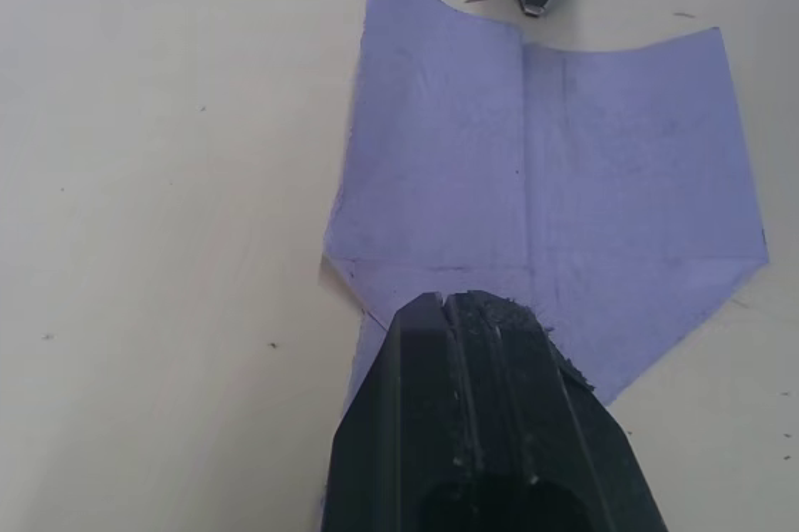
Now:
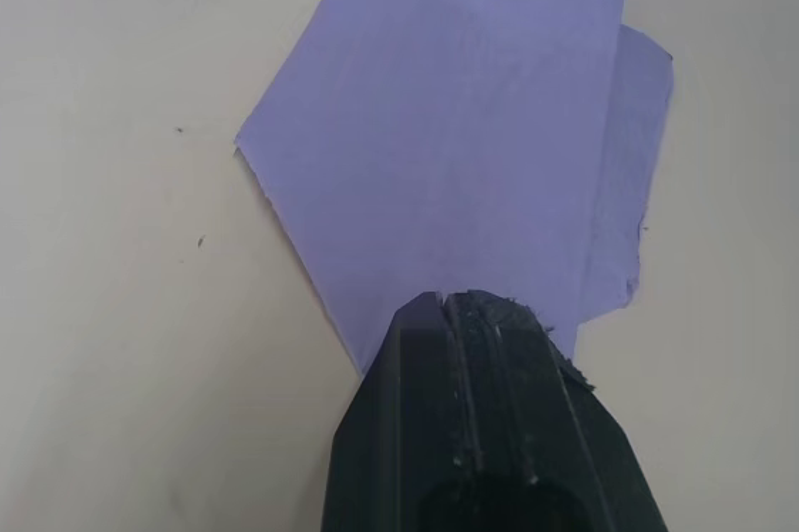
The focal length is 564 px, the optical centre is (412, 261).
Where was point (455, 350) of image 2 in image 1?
on the gripper
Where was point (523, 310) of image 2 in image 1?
on the gripper
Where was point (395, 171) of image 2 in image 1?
hidden
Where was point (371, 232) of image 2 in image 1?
hidden
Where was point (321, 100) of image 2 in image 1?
hidden
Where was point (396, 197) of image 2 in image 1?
hidden
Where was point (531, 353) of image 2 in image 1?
on the gripper
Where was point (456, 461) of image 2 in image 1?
on the gripper
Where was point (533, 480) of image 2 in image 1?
on the gripper
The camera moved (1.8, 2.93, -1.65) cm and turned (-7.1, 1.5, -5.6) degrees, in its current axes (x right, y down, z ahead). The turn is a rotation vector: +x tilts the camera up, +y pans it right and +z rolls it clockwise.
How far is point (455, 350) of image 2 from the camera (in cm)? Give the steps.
In image 1: it moves with the camera, so can't triangulate
Depth by eye: about 6.8 cm
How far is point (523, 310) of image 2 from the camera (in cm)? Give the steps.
In image 1: it moves with the camera, so can't triangulate
Depth by eye: about 7.8 cm
